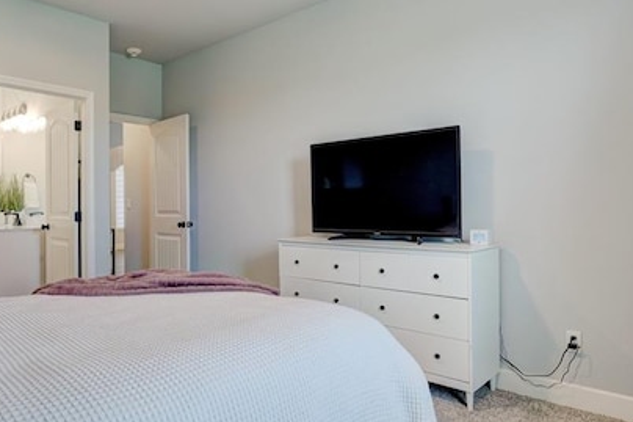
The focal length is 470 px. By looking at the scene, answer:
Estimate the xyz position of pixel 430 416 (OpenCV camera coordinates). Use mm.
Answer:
(389, 714, 1676)

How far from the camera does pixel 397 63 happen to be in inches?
132

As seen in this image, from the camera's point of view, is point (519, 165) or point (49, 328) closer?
point (49, 328)

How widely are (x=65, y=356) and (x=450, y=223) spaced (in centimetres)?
223

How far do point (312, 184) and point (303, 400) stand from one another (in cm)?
234

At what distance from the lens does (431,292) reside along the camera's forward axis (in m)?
2.69

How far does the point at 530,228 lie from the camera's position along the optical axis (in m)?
2.81

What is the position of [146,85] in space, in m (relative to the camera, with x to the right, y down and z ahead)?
(-1.89, -1.39, 5.05)

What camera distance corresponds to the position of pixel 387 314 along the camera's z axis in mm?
2871

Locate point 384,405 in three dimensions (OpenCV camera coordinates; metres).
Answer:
(0.22, 0.64, 1.57)

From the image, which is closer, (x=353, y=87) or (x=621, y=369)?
(x=621, y=369)

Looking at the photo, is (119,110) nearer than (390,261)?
No

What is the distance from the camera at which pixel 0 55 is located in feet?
10.9

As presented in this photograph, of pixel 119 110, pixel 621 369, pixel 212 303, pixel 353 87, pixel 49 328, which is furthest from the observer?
pixel 119 110

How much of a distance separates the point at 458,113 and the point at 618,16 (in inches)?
35.9

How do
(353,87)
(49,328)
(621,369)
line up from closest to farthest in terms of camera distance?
(49,328)
(621,369)
(353,87)

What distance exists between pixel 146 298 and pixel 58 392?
0.98m

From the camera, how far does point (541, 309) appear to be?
2777mm

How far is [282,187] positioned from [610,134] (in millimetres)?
2337

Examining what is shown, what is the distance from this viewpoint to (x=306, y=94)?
387 cm

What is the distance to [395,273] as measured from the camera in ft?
9.29

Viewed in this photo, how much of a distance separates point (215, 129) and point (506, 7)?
2.76 m

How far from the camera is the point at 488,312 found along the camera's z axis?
2755mm
